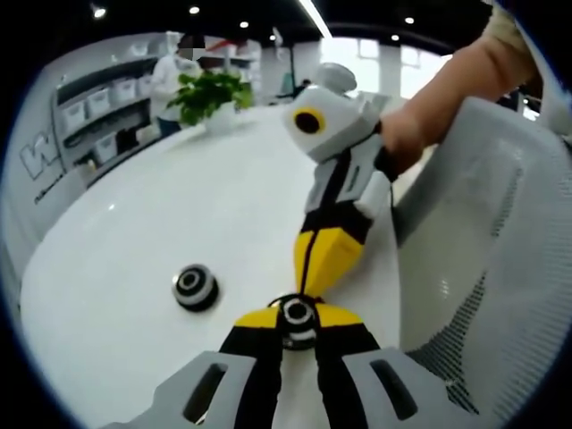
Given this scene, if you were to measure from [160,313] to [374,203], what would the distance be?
8.18 inches

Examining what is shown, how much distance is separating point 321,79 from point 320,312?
175 mm

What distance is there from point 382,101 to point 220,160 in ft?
2.78

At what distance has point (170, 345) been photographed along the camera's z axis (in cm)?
11.1

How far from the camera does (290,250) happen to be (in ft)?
0.63

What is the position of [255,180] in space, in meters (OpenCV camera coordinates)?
(-0.064, -0.067, 0.316)

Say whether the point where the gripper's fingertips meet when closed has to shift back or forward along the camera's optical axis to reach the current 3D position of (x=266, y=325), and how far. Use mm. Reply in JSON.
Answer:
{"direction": "back", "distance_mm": 32}

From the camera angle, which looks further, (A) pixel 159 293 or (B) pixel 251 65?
(B) pixel 251 65

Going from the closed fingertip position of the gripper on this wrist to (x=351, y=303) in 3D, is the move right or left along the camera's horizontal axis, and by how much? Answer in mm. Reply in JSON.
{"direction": "right", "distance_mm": 45}

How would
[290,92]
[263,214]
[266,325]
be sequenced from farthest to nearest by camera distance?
[290,92], [263,214], [266,325]

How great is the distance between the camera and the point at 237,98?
597mm

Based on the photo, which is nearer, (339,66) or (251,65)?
(339,66)

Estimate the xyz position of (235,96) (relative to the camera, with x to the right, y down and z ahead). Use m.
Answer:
(-0.213, -0.462, 0.577)

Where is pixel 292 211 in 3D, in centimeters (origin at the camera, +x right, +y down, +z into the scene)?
(0.0, -1.1, 24.2)

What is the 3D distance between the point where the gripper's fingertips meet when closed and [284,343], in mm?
28

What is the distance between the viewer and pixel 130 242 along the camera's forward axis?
212mm

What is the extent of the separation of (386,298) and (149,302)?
0.23m

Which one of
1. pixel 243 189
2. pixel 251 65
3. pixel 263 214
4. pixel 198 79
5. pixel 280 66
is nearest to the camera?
pixel 263 214

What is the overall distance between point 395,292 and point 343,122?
0.496 feet

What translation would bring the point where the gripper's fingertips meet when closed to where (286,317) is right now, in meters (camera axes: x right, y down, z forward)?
(-0.008, 0.008, 0.003)

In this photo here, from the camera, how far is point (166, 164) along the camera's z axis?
1.575 feet

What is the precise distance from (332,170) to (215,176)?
0.27 meters

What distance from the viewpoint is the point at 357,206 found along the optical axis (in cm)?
11.9

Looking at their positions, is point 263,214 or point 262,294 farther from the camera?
point 263,214

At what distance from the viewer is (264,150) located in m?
0.44

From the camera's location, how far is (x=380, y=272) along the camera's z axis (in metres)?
0.16

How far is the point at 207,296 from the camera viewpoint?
0.14 meters
